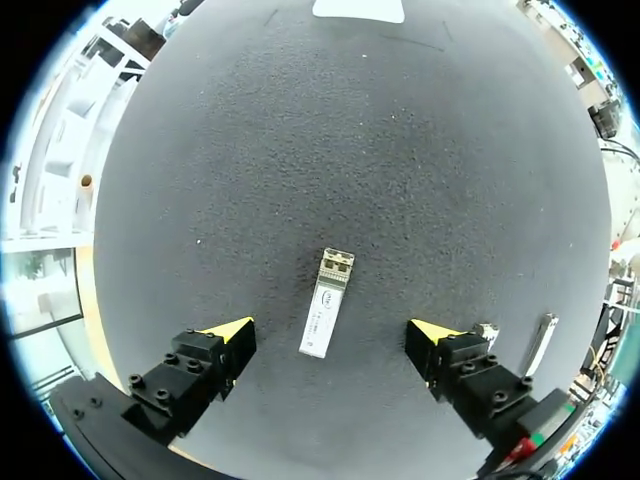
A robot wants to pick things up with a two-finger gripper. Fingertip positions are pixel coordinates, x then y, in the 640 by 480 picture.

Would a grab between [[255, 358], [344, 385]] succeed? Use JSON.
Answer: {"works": false, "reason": "misses"}

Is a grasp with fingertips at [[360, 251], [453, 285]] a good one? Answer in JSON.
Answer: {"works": false, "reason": "finger_hits_object"}

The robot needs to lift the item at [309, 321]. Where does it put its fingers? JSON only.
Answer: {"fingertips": [[274, 285], [376, 320]]}

